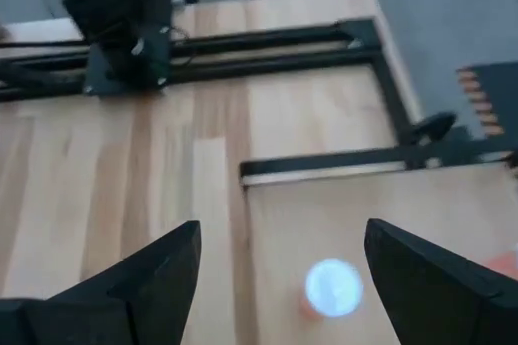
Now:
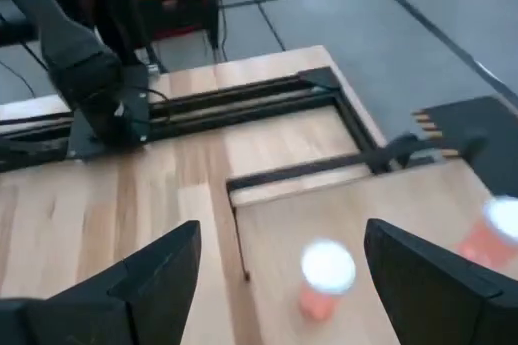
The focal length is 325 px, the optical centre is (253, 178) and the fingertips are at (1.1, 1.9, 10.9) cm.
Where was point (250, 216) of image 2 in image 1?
[260, 197]
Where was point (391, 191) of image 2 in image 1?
[418, 187]
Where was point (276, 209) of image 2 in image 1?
[289, 192]
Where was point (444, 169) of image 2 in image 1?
[483, 171]
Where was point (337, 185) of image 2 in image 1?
[361, 177]
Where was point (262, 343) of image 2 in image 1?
[257, 336]
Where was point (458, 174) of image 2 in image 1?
[497, 179]
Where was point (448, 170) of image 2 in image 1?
[487, 173]
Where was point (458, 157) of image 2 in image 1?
[503, 160]
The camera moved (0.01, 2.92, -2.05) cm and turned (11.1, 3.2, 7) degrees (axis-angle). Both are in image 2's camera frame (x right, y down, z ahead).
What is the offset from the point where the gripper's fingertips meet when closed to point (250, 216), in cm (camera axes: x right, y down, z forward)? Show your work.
In image 1: (260, 197)
Lens distortion: small
Corrected for the turn = (260, 197) rotated by (-11.1, -3.2, -7) degrees = (248, 262)
Parallax in y = 262 - 216 = 46 px
Pixels from centre = 262 - 178 = 84 px
Depth = (focal length * move down - pixels from centre * move ahead) / parallax = (325 * 2.92 - 84 * (-2.05)) / 46 = (949 - (-172.2)) / 46 = 1121.2 / 46 = 24.4 cm
Right of the camera = (x - centre x) * depth / focal length = (250 - 253) * 24.4 / 325 = -0.2 cm
Down from the camera = (y - centre y) * depth / focal length = (216 - 178) * 24.4 / 325 = 2.9 cm
From the fingertips = (right, down, depth) - fingertips = (-0.2, 2.9, 24.4) - (1.1, 1.9, 10.9) = (-1.3, 1.0, 13.5) cm
Between the fingers? no
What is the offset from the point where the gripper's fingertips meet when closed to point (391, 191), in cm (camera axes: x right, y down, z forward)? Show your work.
In image 1: (418, 187)
Lens distortion: small
Corrected for the turn = (418, 187) rotated by (-11.1, -3.2, -7) degrees = (402, 231)
Parallax in y = 231 - 191 = 40 px
Pixels from centre = 231 - 178 = 53 px
Depth = (focal length * move down - pixels from centre * move ahead) / parallax = (325 * 2.92 - 53 * (-2.05)) / 40 = (949 - (-108.65)) / 40 = 1057.65 / 40 = 26.4 cm
Right of the camera = (x - centre x) * depth / focal length = (391 - 253) * 26.4 / 325 = 11.2 cm
Down from the camera = (y - centre y) * depth / focal length = (191 - 178) * 26.4 / 325 = 1.1 cm
From the fingertips = (right, down, depth) - fingertips = (11.2, 1.1, 26.4) - (1.1, 1.9, 10.9) = (10.1, -0.8, 15.5) cm
Between the fingers? no
